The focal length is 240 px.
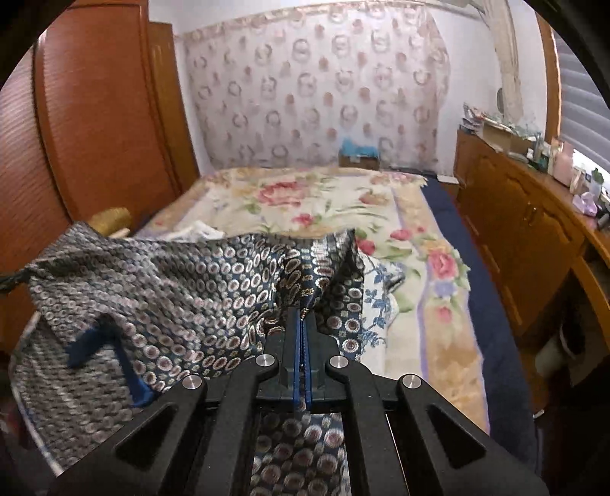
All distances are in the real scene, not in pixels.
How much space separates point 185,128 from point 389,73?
1.85 meters

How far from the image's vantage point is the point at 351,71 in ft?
4.67

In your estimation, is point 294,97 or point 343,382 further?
point 294,97

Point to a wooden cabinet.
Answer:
(515, 229)

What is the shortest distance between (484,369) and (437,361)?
0.13 metres

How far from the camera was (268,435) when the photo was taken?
5.63 inches

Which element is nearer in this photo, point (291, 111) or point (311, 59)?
point (311, 59)

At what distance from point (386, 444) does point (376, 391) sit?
0.82 inches

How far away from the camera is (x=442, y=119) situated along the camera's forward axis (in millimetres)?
1461

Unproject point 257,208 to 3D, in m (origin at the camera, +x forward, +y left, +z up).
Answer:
(1.066, 0.191, 0.207)

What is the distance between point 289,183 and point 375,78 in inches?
47.42

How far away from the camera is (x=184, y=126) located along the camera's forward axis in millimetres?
1787

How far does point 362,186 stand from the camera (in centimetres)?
114.0

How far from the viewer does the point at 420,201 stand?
98.1 centimetres

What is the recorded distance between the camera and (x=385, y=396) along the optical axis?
61 millimetres

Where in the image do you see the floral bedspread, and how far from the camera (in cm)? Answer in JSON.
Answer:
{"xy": [305, 198], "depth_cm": 108.6}

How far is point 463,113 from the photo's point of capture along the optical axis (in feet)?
4.50

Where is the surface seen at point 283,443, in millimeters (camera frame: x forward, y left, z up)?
(137, 12, -146)

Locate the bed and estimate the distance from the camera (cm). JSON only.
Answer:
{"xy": [439, 343], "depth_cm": 45.0}

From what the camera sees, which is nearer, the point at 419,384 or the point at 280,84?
the point at 419,384
